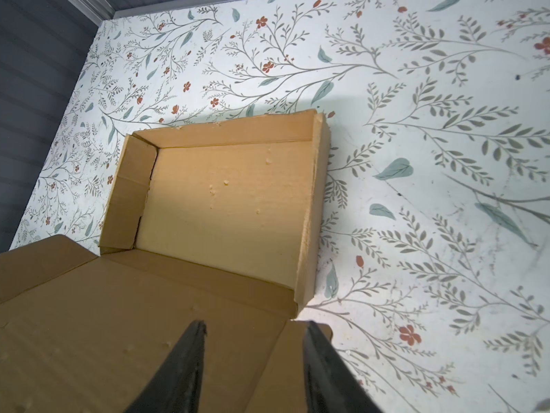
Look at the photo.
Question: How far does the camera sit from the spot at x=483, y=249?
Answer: Close to 7.8 inches.

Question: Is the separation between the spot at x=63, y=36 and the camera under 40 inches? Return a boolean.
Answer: True

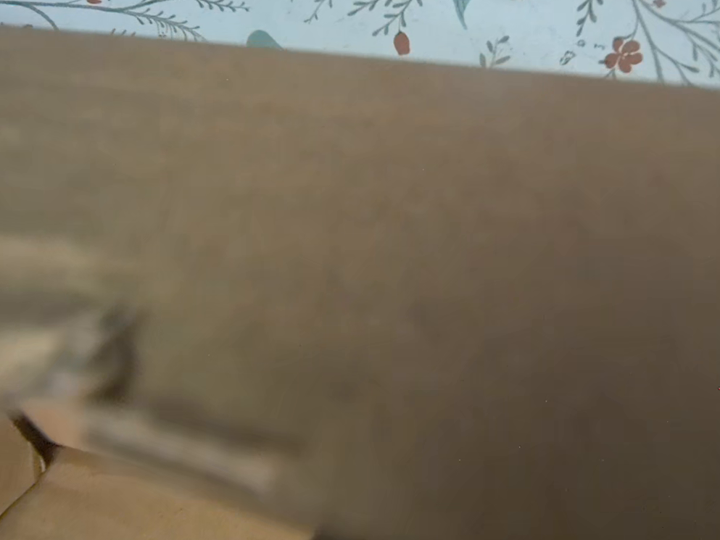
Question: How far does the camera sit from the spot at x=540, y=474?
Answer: Close to 4.1 inches.

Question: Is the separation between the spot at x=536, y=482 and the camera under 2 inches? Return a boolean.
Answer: False

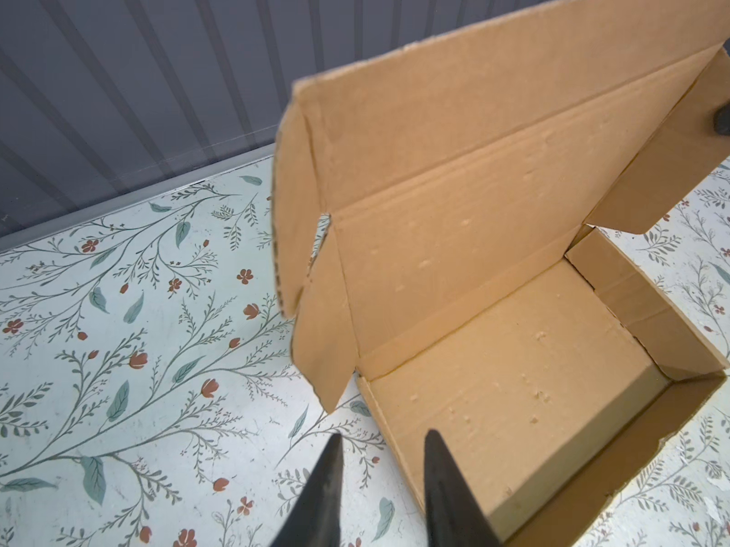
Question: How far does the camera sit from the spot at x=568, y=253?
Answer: Close to 12.9 inches.

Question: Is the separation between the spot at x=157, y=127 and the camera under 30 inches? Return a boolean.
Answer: True

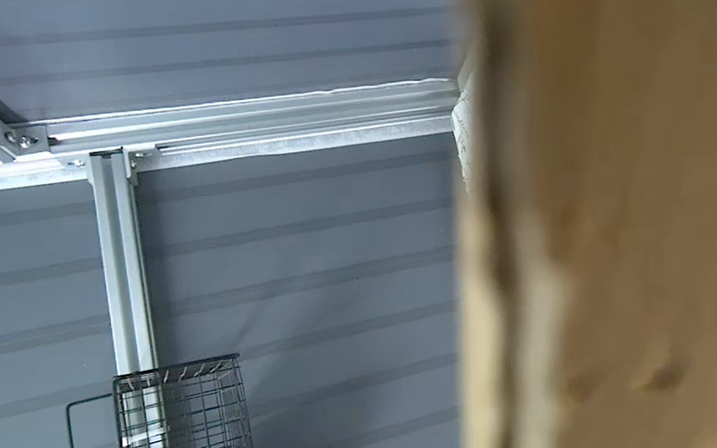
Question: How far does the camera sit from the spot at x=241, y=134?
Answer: Close to 25.7 inches.

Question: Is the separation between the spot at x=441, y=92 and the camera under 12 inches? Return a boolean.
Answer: False

